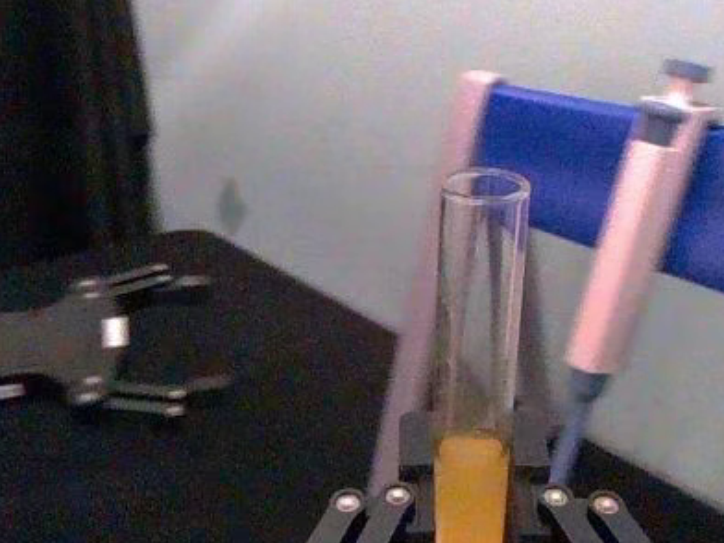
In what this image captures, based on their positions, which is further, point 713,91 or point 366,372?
point 366,372

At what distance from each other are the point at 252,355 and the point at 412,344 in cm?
26.3

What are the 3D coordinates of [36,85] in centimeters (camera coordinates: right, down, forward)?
(-41.6, -24.0, 95.5)

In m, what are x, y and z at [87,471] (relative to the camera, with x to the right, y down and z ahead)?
(-0.182, 0.133, 0.520)

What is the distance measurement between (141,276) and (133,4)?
2.040 feet

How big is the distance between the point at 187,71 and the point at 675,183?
2.352ft

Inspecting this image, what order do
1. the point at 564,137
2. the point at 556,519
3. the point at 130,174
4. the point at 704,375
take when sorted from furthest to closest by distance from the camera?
the point at 130,174 → the point at 704,375 → the point at 564,137 → the point at 556,519

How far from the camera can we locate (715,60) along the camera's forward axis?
386 mm

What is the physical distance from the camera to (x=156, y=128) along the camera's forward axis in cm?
99.4

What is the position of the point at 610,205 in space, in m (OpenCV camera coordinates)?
(0.115, -0.030, 0.326)

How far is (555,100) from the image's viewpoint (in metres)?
0.354

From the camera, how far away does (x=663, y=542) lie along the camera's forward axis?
0.440 m

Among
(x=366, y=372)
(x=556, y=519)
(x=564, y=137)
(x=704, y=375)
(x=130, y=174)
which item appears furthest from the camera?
(x=130, y=174)

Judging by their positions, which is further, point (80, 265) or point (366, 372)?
point (80, 265)

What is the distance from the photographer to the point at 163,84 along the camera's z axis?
36.96 inches

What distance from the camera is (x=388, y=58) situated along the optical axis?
60.2 cm

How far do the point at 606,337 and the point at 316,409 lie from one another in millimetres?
318

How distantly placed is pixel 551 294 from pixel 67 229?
74.9cm

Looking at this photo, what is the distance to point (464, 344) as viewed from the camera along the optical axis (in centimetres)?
13.5

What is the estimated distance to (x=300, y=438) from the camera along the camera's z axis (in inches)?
21.47

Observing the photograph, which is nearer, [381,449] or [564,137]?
[564,137]

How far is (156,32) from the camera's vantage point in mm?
918

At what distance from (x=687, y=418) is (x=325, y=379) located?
285 millimetres
